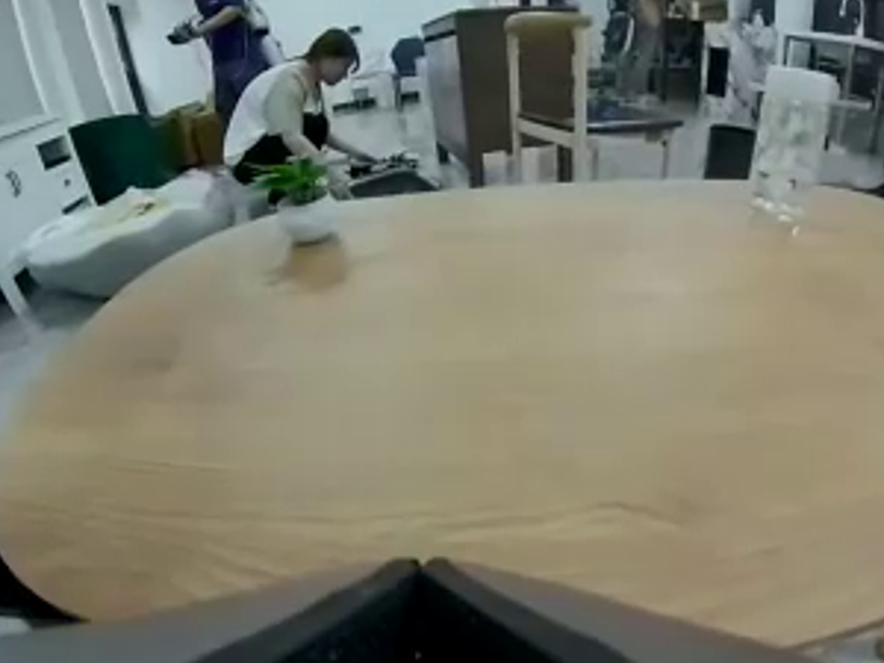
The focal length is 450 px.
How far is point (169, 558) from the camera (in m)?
0.172
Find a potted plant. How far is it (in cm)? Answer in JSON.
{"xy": [299, 184], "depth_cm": 39.8}
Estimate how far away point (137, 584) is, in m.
0.161
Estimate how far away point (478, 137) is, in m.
1.707
